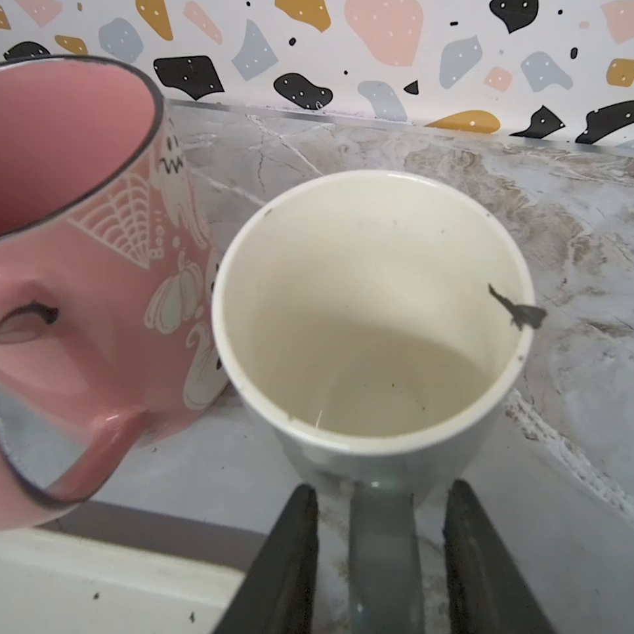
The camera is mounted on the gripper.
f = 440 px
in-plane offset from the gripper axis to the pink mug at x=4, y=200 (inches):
5.1 left, then 1.3 up
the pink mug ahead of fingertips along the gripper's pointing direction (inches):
3.4
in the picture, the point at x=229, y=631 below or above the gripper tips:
below
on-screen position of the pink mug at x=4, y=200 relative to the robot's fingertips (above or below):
above
